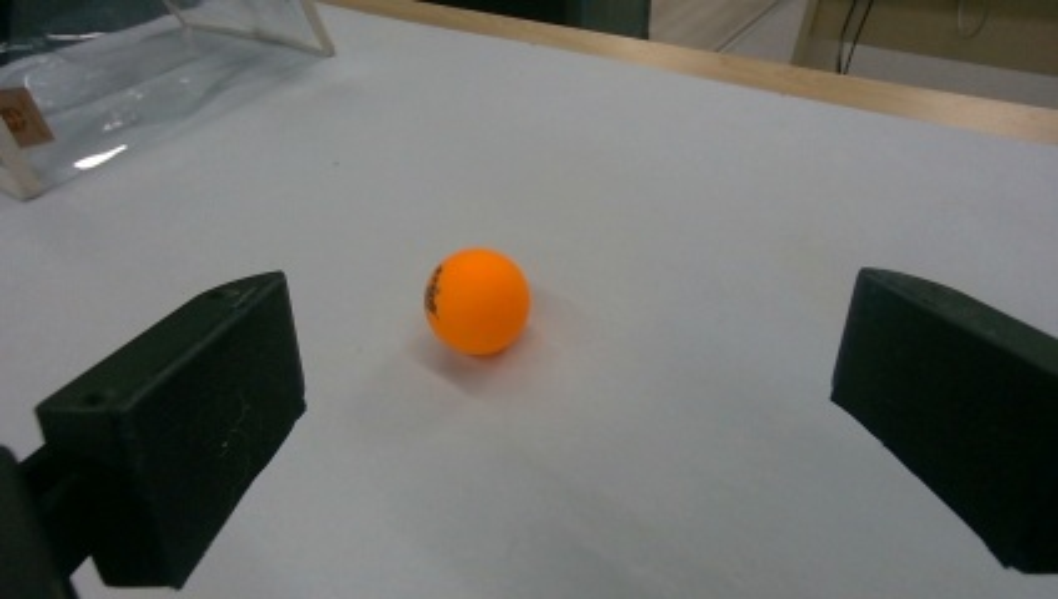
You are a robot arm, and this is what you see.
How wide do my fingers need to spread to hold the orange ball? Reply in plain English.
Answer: Side to side, the width of the orange ball is about 0.038 m.
